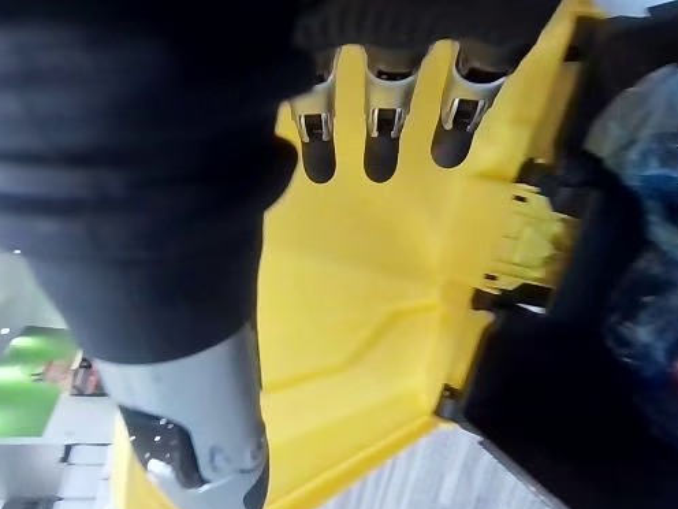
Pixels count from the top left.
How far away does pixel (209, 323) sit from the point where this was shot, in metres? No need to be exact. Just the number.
0.06
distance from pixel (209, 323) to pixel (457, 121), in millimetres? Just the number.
137
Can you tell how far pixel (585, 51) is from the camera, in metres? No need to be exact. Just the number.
0.23
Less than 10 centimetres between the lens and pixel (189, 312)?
Yes.
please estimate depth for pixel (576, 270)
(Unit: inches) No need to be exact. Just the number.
9
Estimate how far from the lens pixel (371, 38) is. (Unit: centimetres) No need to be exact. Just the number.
6
